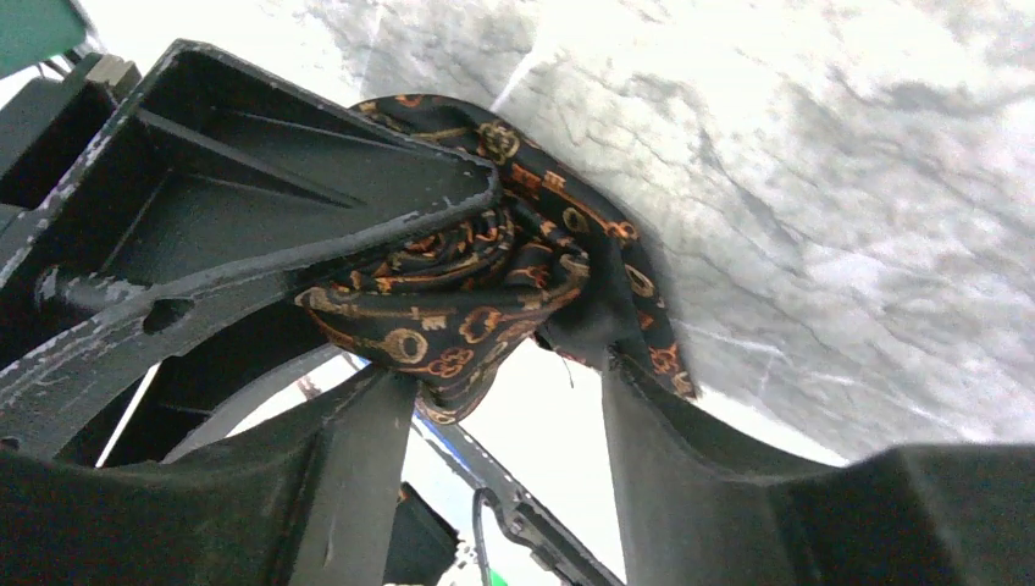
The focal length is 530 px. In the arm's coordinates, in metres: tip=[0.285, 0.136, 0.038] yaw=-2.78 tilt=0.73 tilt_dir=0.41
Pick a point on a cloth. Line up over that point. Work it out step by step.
Cloth: at (432, 310)
Spot straight below the gripper: (506, 357)
Gap right in the image ≈ -0.006 m
Gap up in the image ≈ 0.033 m
Image right, in the arm's axes = (cos(yaw), sin(yaw)) = (cos(-2.78), sin(-2.78)) = (-0.935, -0.354)
Image up, in the arm's axes = (-sin(yaw), cos(yaw)) = (0.354, -0.935)
Move = gap right × image right + gap up × image up = -0.006 × (-0.935, -0.354) + 0.033 × (0.354, -0.935) = (0.017, -0.029) m
New position = tip + move = (0.285, 0.136) + (0.017, -0.029) = (0.302, 0.107) m
Length of the move = √(0.017² + (-0.029)²) = 0.034 m
Lined up to begin with (within 0.02 m)? 0.034 ≥ 0.02, so no
